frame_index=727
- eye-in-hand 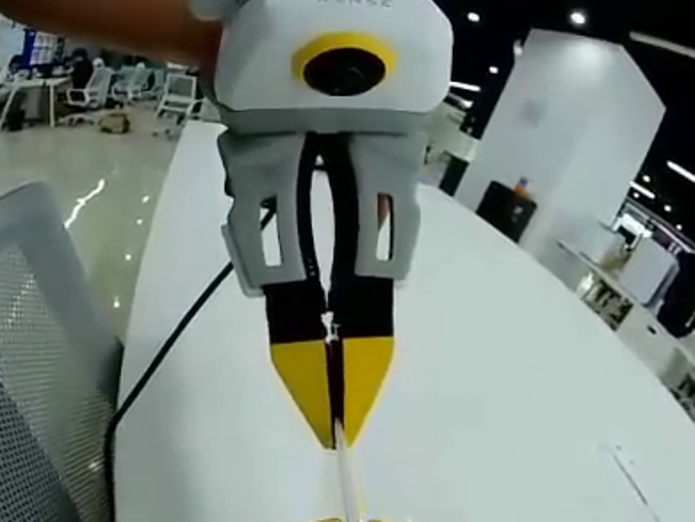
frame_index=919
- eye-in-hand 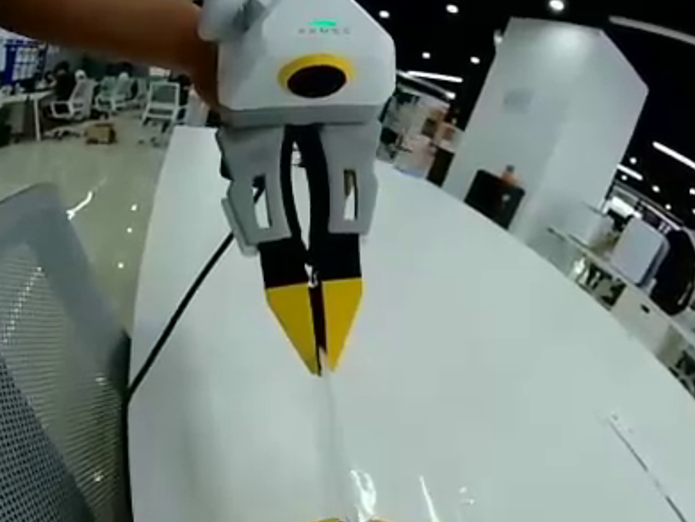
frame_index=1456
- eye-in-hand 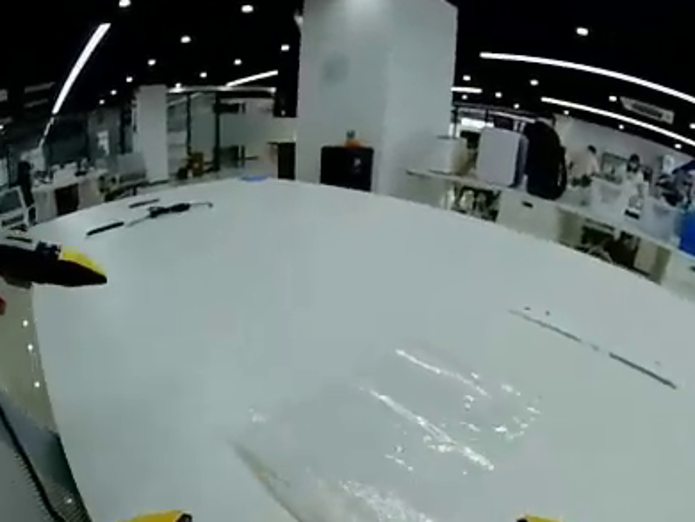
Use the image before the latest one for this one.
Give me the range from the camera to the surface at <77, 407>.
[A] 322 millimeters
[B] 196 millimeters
[B]
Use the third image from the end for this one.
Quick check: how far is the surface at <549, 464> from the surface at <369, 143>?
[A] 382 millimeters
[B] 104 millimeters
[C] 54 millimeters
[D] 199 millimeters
[A]
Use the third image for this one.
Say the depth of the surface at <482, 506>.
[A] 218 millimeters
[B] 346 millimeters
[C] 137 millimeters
[A]
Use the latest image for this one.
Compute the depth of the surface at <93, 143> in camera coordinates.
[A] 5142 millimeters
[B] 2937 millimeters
[A]
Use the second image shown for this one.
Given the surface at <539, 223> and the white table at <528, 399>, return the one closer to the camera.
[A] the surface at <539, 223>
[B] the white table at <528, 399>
[B]
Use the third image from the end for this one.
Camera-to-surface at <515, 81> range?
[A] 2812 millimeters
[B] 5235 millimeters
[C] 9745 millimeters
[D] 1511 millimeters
[A]
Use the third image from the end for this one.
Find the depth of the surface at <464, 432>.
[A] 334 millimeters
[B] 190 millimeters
[A]
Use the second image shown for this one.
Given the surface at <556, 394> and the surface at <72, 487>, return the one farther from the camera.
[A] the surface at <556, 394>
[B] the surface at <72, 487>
[A]
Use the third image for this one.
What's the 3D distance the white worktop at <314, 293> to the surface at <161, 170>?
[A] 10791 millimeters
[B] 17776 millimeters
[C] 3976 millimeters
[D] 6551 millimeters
[D]
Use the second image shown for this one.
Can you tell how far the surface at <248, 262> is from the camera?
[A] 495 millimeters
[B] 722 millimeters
[A]
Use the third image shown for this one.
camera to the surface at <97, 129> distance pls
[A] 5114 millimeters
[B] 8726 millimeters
[A]
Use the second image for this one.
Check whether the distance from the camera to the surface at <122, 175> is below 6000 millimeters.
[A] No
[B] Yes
[B]
